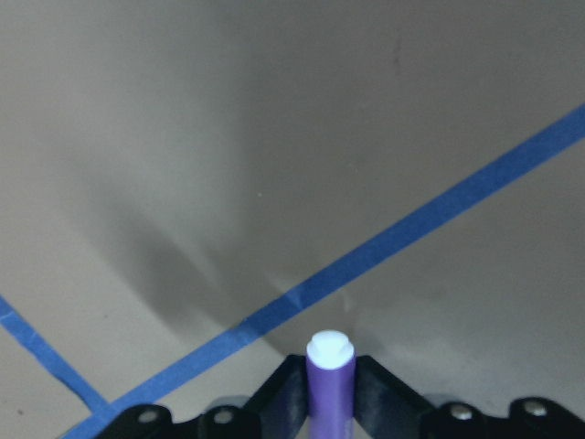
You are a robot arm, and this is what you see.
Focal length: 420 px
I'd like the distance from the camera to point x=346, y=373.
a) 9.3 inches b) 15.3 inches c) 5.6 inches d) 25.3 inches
c
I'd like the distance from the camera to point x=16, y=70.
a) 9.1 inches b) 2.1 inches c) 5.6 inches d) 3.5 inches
c
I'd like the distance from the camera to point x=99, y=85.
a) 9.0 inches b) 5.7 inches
b
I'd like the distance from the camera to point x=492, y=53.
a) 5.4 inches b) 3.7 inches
a
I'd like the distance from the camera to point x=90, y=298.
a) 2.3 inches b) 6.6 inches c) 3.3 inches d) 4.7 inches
b
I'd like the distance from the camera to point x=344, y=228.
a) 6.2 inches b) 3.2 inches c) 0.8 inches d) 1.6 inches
a
